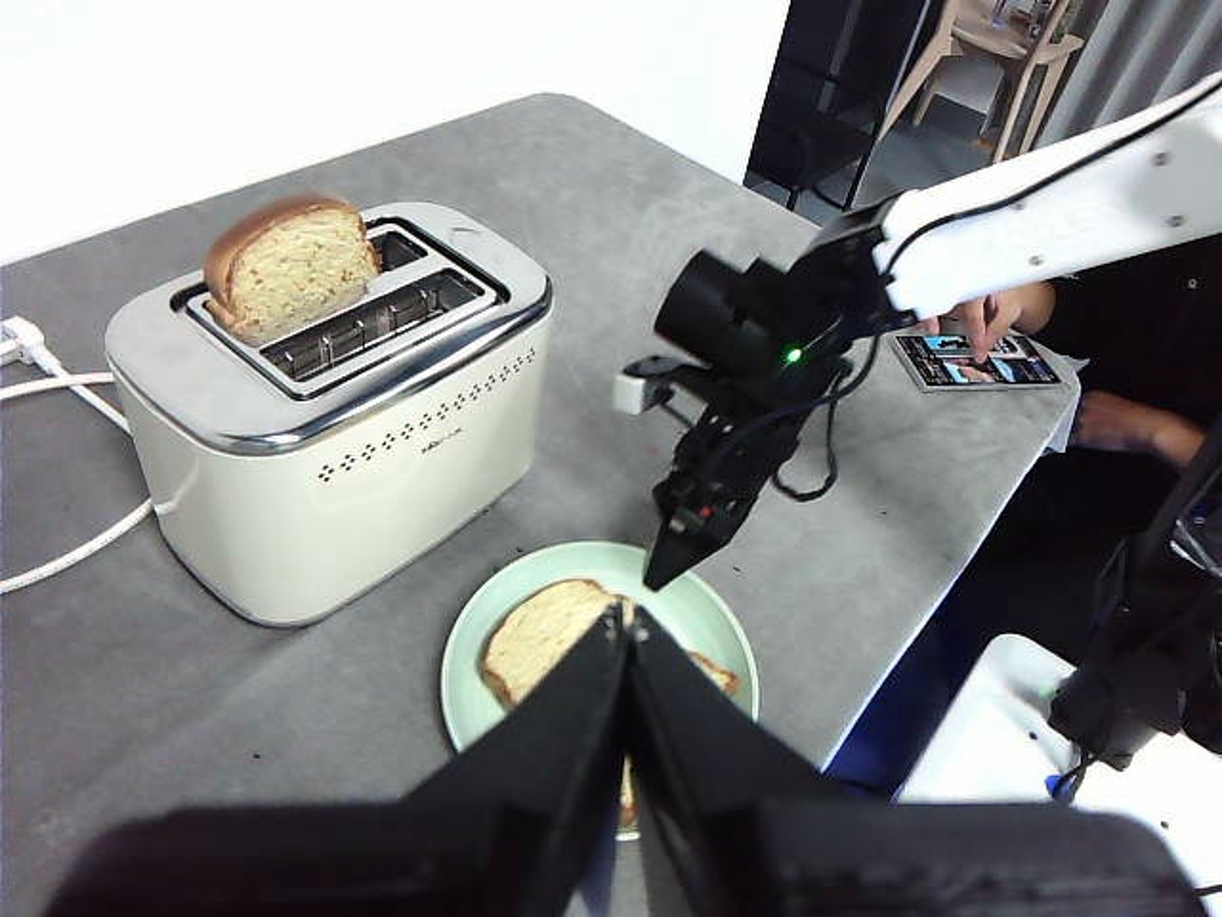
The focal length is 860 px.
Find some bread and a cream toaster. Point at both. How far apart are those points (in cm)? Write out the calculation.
Bread: at (541, 633), depth ≈ 56.1 cm
Cream toaster: at (344, 459), depth ≈ 47.1 cm
Difference across the image ≈ 14.9 cm
Depth difference = 56.1 - 47.1 = 9.0 cm
Distance = sqrt(difference across the image^2 + depth difference^2) = sqrt(14.9^2 + 9.0^2) = 17.4 cm
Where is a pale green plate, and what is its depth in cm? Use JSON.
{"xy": [711, 616], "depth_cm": 59.9}
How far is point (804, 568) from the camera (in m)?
0.67
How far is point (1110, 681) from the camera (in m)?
0.55
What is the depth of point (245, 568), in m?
0.50
